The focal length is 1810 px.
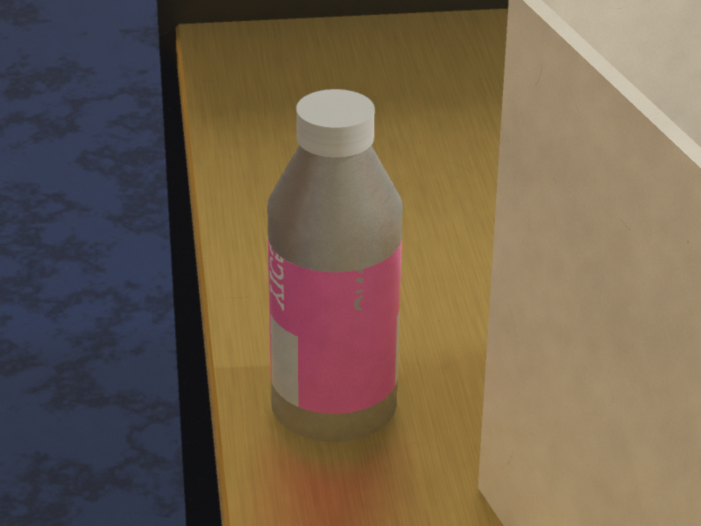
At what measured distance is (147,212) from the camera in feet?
6.870

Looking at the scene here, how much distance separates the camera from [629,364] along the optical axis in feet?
1.892

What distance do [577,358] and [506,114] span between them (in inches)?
3.48

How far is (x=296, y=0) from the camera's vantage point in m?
1.071

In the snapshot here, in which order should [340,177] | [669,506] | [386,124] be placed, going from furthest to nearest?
[386,124] > [340,177] > [669,506]

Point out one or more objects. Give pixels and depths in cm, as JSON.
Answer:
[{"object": "bottle", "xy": [334, 275], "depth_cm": 70.5}]

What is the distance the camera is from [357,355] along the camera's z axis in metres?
0.729

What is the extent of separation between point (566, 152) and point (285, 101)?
42.1cm

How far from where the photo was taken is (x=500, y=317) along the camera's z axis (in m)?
0.671

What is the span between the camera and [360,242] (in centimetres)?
69.9

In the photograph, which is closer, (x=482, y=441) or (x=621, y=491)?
(x=621, y=491)

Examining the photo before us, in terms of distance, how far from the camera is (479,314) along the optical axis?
828 millimetres

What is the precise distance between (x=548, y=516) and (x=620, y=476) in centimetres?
7.1

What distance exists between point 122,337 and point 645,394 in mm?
1362

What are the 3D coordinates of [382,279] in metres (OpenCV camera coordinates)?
(0.013, 0.006, 0.715)

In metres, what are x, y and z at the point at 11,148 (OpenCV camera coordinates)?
(-0.414, -0.140, 2.212)

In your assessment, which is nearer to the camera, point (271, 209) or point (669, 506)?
point (669, 506)

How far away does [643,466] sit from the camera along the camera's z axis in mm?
582
